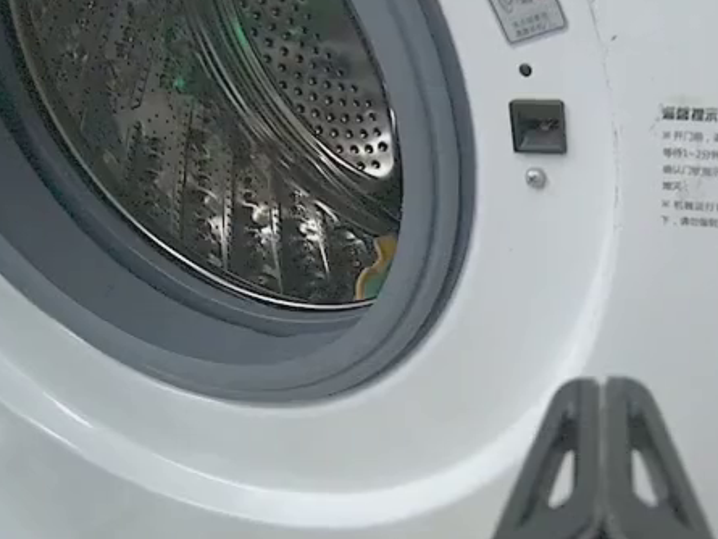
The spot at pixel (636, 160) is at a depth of 0.285 meters.
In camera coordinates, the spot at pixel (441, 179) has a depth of 0.353 meters.
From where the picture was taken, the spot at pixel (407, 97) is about 0.340 meters away.
